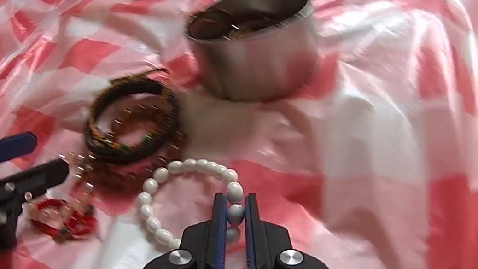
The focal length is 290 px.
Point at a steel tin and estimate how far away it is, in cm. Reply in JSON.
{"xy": [252, 45], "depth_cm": 16.6}
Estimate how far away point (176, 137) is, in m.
0.181
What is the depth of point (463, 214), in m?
0.097
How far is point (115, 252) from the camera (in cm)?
13.5
